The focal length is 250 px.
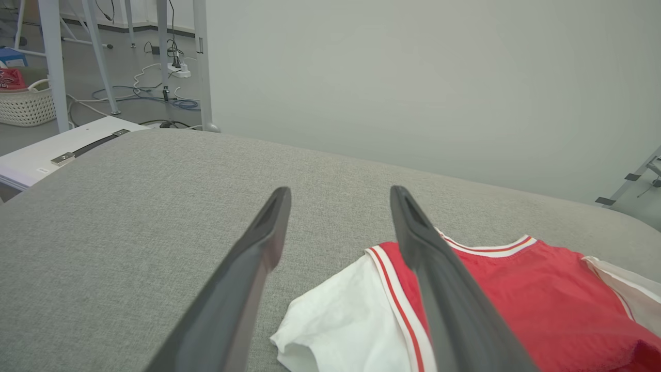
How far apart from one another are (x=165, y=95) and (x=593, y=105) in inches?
67.35

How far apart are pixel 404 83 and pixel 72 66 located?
6.594 feet

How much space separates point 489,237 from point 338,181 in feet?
0.689

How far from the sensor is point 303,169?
37.5cm

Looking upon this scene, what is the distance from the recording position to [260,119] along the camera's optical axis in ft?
2.174

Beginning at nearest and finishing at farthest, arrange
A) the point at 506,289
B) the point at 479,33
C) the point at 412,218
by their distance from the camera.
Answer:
the point at 412,218 < the point at 506,289 < the point at 479,33

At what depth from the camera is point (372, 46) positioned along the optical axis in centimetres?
54.0

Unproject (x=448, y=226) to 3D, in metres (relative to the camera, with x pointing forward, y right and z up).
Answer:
(0.324, 0.153, -0.062)

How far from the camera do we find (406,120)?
625mm

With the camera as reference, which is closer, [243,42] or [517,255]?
[517,255]

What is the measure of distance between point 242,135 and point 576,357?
71.9cm

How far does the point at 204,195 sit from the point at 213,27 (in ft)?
1.491

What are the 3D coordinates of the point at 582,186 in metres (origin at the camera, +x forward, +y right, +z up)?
(0.693, 0.722, -0.025)

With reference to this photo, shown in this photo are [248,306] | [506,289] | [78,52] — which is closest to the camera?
[248,306]

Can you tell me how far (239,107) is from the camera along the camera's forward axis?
2.141ft

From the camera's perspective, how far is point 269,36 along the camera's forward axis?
0.549 meters

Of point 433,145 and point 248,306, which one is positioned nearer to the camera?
point 248,306

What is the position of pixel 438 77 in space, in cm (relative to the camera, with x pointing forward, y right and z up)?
(56.3, 24.3, 22.7)

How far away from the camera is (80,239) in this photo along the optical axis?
0.220m

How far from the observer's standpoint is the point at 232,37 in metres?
0.558

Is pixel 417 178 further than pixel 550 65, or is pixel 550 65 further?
pixel 550 65

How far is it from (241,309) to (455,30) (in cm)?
62.6

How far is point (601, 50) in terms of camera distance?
0.501 meters
